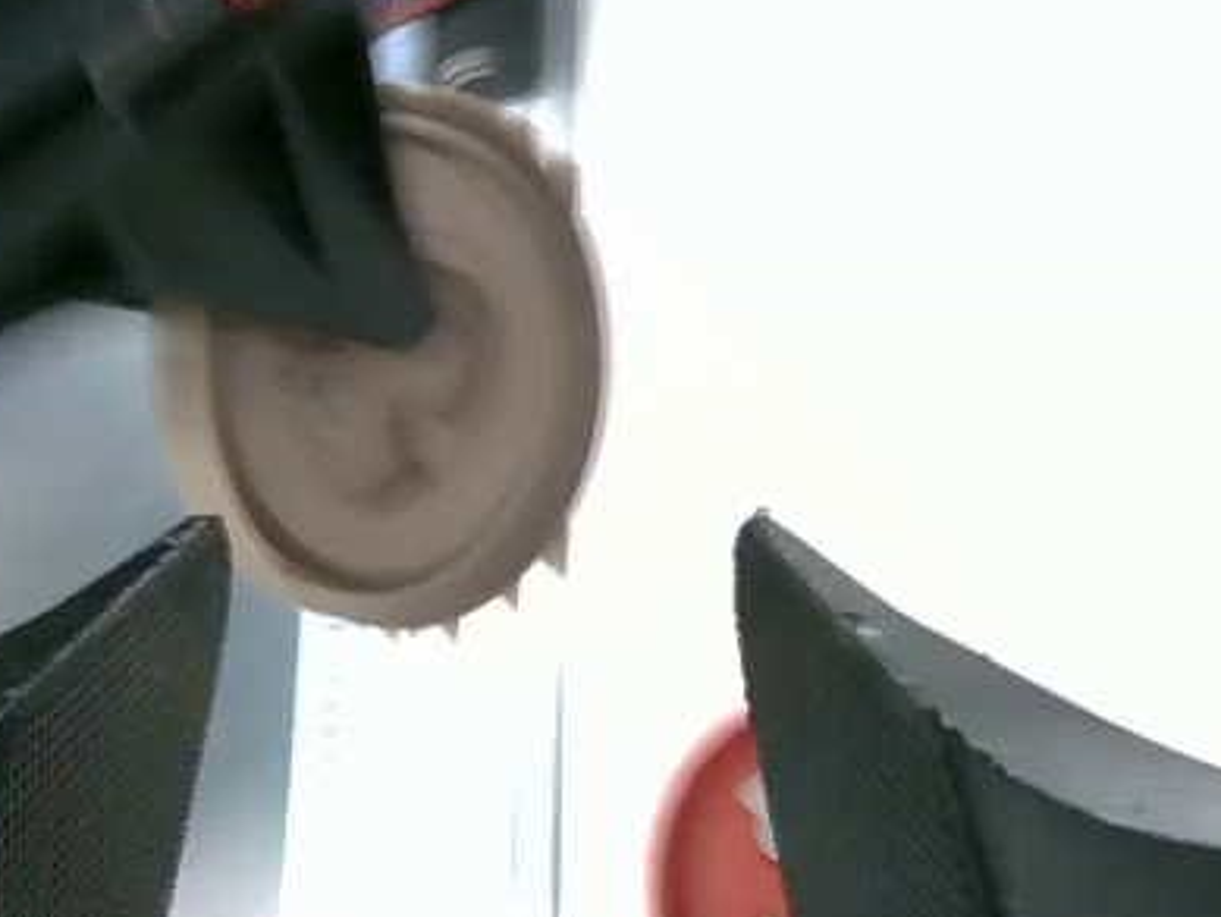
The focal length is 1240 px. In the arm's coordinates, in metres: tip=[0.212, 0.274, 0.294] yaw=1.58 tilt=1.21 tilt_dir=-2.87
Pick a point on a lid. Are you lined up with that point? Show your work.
Lid: pixel (717, 887)
Where the gripper would land if lowered vertically: (996, 639)
Error right in the image ~ -0.072 m
Error up in the image ~ -0.071 m
Image right, in the arm's axes = (cos(yaw), sin(yaw)) = (cos(1.58), sin(1.58)) = (-0.009, 1.000)
Image up, in the arm's axes = (-sin(yaw), cos(yaw)) = (-1.000, -0.009)
Move = error right * image right + error up * image up = -0.072 * (-0.009, 1.000) + (-0.071) * (-1.000, -0.009) = (0.072, -0.071) m
Goal = tip + move = (0.212, 0.274) + (0.072, -0.071) = (0.284, 0.203) m
Length of the move = sqrt(0.072**2 + (-0.071)**2) = 0.101 m
Lined up (within 0.02 m)? 0.101 >= 0.02, so no
